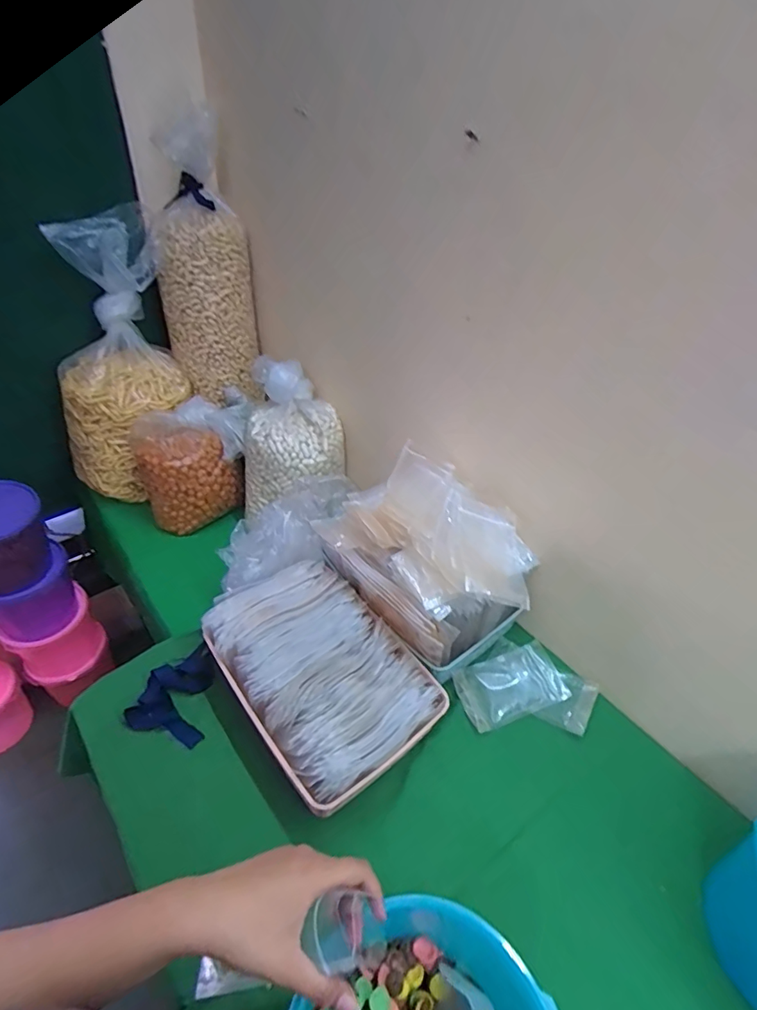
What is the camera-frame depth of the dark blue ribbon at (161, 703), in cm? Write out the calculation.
Edge pixels: (195, 648), (194, 747)
Real size across the view ≈ 14.8 cm
Size in pixels = √((195 - 194)² + (747 - 648)²) = 99 px
Focal length ≈ 500 px
Depth = focal length · real size / size in pixels = 500 · 14.8 / 99 = 74.7 cm
